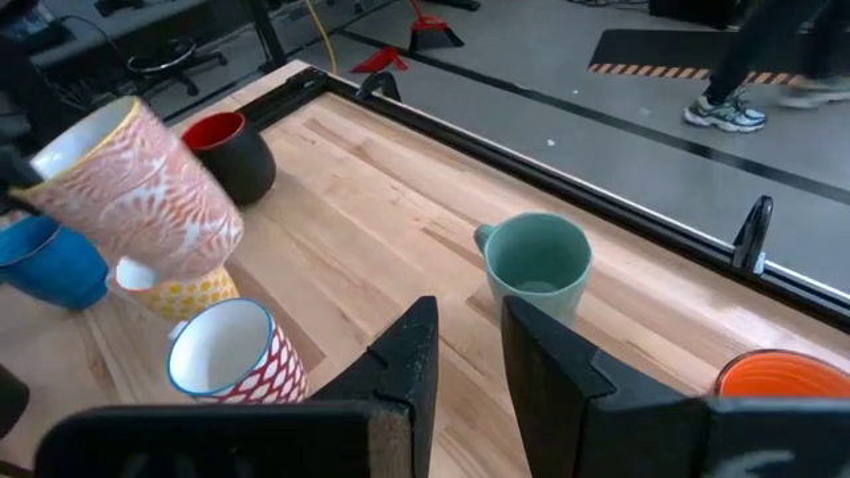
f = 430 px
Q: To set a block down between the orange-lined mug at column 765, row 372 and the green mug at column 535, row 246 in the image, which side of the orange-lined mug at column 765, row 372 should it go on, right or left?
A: left
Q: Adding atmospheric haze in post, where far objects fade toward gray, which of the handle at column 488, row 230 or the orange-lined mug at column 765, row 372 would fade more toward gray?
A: the handle
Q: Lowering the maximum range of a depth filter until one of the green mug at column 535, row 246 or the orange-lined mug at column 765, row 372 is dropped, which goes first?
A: the green mug
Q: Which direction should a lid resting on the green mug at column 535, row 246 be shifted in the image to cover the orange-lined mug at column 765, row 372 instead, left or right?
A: right
